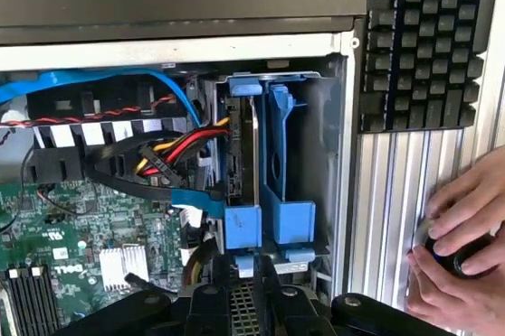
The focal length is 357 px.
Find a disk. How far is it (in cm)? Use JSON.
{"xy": [236, 156], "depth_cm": 20.2}
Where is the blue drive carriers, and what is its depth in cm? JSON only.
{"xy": [291, 215], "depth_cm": 21.7}
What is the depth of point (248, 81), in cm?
19.2
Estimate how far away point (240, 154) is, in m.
0.203
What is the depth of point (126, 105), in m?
0.239
